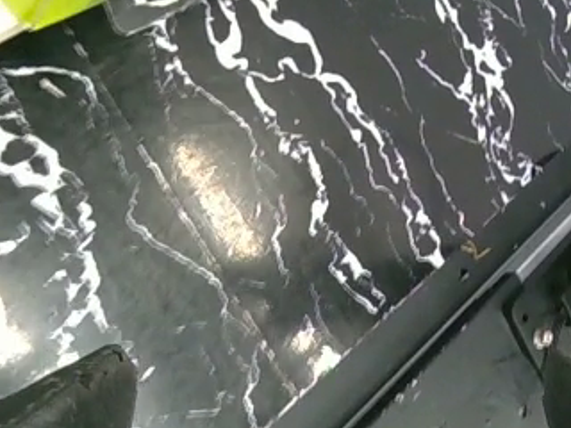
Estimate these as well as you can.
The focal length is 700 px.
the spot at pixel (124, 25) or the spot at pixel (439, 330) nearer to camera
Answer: spot at pixel (124, 25)
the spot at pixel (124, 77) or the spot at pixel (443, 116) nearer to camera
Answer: spot at pixel (124, 77)
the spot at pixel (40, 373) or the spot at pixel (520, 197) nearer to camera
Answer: spot at pixel (40, 373)
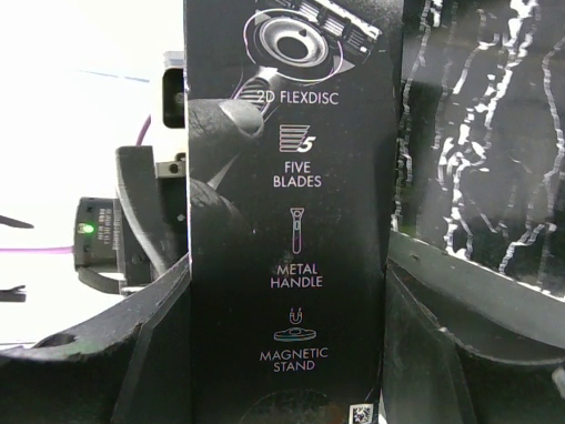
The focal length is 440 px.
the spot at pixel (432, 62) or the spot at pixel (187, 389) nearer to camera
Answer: spot at pixel (187, 389)
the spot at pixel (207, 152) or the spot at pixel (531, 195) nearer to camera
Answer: spot at pixel (207, 152)
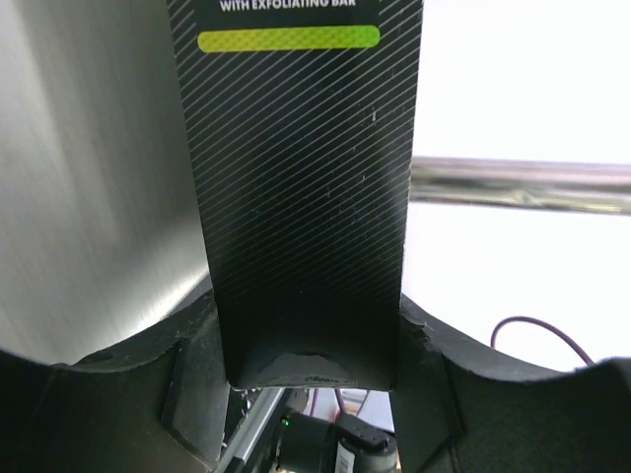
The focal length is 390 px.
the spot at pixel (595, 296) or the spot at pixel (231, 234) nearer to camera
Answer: spot at pixel (231, 234)
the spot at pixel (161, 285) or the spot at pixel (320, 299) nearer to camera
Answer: spot at pixel (320, 299)
